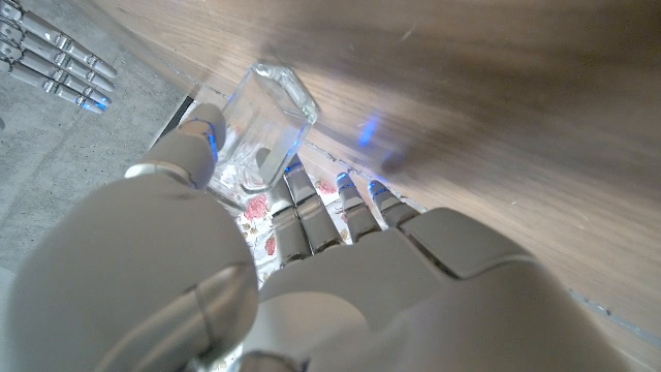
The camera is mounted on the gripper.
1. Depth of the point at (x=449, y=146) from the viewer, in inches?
~4in.
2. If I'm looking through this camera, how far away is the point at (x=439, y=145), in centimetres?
~10cm.
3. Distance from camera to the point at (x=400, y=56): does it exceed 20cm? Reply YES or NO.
NO.
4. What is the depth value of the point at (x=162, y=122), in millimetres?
~873mm.
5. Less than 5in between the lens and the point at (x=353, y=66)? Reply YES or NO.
YES.
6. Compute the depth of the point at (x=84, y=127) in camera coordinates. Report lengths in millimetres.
~719mm.
